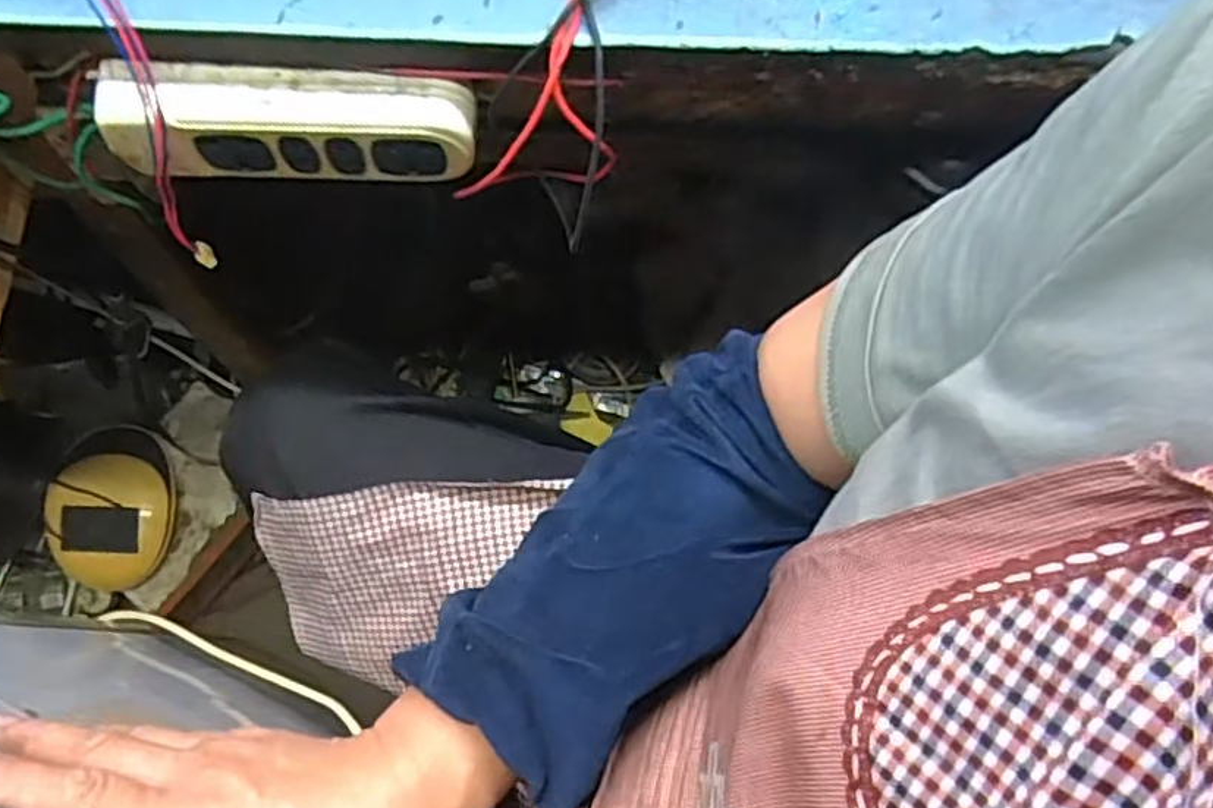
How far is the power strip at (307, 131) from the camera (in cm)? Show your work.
Opposite edges: (94, 121), (477, 126)
Physical span ≈ 18.2 cm
Span in the image = √((477 - 94)² + (126 - 121)²) = 383 px
Focal length ≈ 870 px
Distance = focal length · physical span / span in the image = 870 · 18.2 / 383 = 41.3 cm
